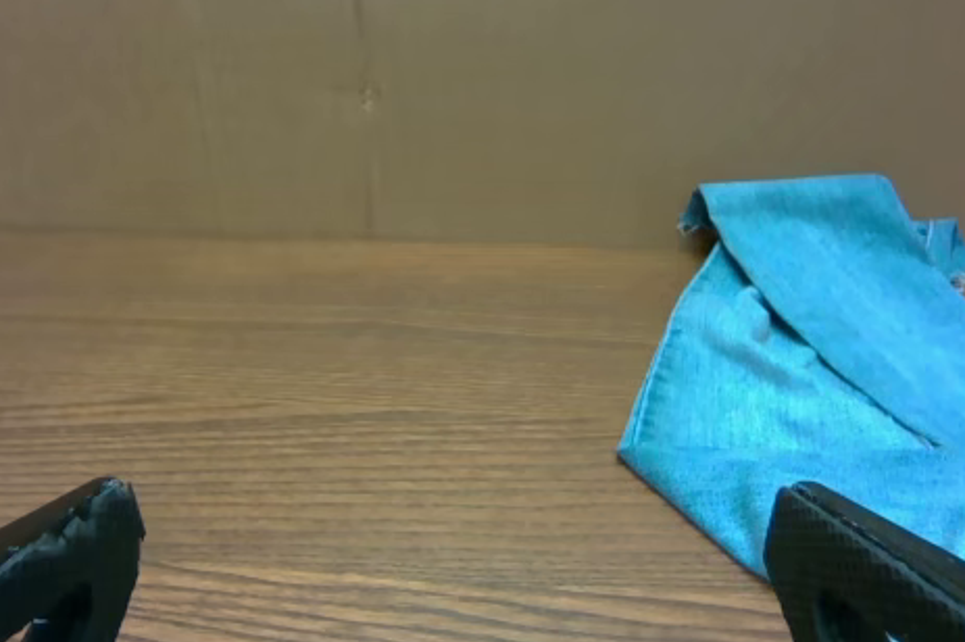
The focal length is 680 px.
What forward advance puts the fingertips level with the jeans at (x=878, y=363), in meters? Digits only.
Answer:
0.305
I'm aiming for the jeans: left or right from here?
Answer:
right
